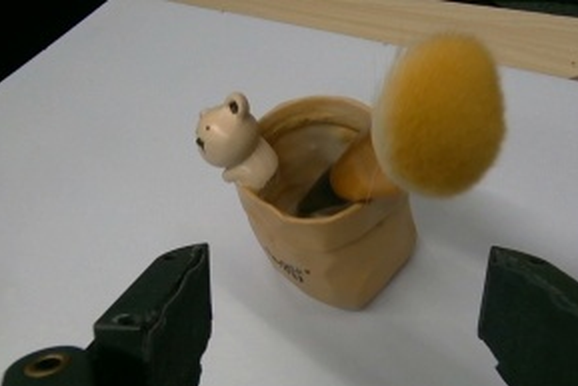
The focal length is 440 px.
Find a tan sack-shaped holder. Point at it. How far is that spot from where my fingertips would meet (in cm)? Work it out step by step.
Where the fingertips would meet: at (337, 265), depth ≈ 11.2 cm
Tan sack-shaped holder: at (341, 253), depth ≈ 18.0 cm
Ahead = object depth - fingertip depth = 18.0 - 11.2 = 6.8 cm
Right of the fingertips ≈ 0.7 cm
Down from the fingertips ≈ -0.1 cm
Total distance = sqrt(ahead^2 + right^2 + down^2) = sqrt(6.8^2 + 0.7^2 + (-0.1)^2) = 6.8 cm
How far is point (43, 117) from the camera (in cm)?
42.5
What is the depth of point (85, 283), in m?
0.28
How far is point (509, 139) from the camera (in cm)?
25.7
